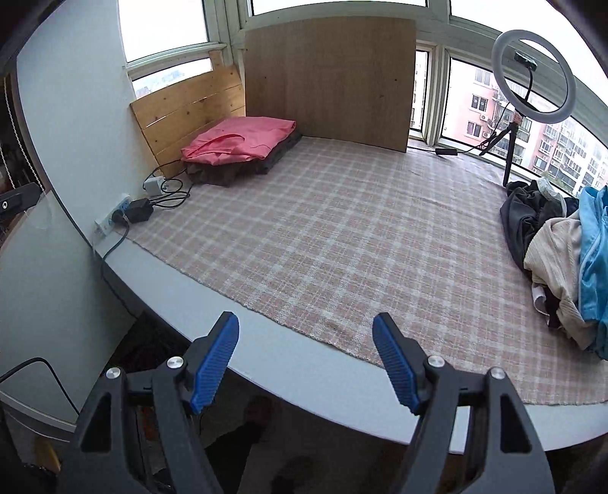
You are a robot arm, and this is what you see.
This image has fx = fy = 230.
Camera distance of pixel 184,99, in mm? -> It's 540 millimeters away.
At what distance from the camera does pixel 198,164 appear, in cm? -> It's roughly 53.4 centimeters from the lens.
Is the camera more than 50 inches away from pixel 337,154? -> no
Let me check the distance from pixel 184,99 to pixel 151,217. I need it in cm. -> roughly 40.3 centimeters
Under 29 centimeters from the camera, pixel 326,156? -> no
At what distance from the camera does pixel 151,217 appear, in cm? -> Estimated at 46.7 centimeters.
